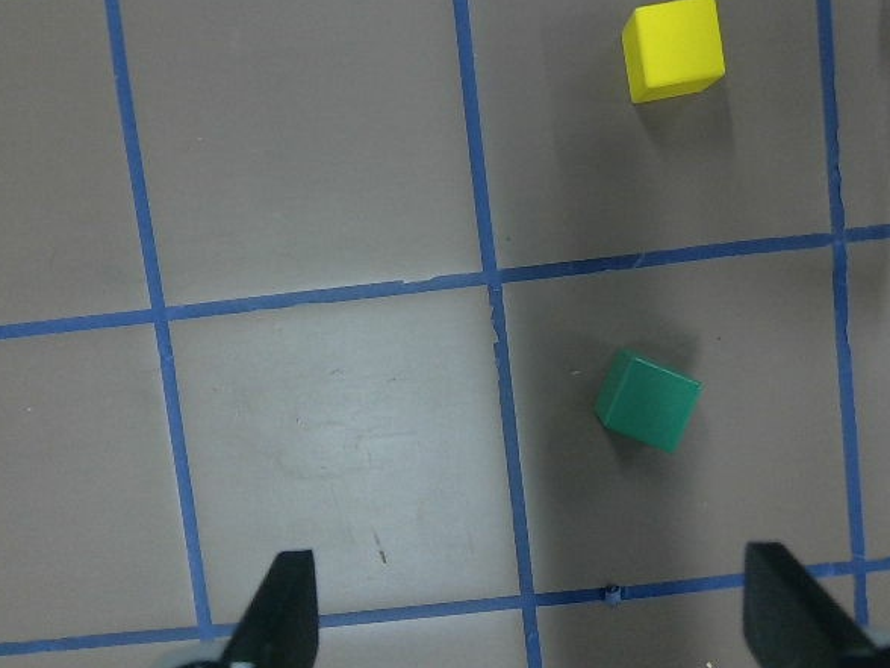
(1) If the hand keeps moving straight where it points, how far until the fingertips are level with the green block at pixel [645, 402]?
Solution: 29.4 centimeters
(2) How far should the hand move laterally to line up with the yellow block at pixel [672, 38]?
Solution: right by 11.1 centimeters
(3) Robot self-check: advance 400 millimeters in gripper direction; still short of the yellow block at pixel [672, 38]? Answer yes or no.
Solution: no
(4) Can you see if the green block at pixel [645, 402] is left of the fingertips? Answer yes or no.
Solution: no
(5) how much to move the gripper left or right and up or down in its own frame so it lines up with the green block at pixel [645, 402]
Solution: right by 9.9 centimeters, down by 3.5 centimeters
